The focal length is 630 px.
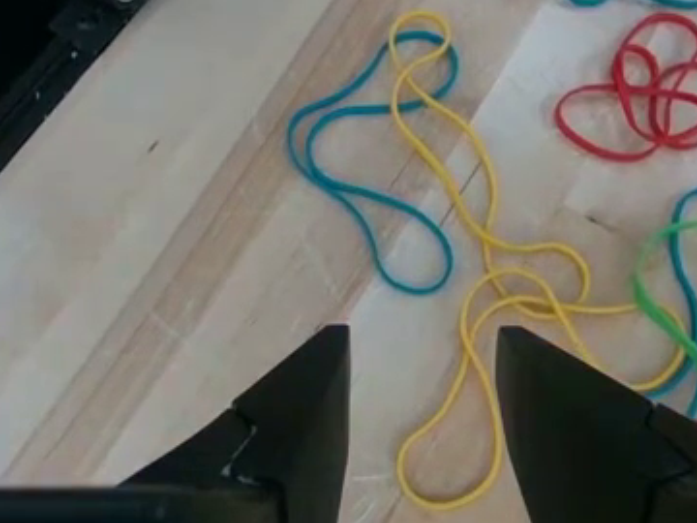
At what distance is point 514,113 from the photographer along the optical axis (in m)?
0.244

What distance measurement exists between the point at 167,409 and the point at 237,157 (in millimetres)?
94

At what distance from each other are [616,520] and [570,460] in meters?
0.011

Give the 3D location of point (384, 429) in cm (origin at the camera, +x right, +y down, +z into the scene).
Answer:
(1.2, 5.6, 21.2)

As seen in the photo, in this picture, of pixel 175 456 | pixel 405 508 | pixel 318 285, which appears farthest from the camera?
pixel 318 285

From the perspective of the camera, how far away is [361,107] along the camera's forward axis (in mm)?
244

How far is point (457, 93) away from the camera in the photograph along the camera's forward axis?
9.70 inches

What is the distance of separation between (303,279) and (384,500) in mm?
79

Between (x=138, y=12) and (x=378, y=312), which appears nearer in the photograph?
(x=378, y=312)

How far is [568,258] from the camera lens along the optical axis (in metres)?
0.227

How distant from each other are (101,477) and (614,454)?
0.186m

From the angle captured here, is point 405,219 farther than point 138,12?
No

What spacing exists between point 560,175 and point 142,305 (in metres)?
0.161

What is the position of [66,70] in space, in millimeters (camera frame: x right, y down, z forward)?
(-111, -76, 253)

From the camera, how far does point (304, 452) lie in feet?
0.211

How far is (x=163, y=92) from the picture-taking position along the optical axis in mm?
249

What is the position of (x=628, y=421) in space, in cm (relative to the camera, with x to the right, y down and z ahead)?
(3.2, 1.8, 7.1)

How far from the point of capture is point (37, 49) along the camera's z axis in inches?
10.01

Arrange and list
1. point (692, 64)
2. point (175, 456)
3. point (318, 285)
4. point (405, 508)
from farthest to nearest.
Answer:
point (692, 64), point (318, 285), point (405, 508), point (175, 456)

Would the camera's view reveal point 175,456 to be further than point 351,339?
No

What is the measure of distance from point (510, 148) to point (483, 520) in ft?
0.439

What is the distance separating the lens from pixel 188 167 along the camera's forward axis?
0.787 feet

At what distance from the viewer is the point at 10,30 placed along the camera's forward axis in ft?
0.842
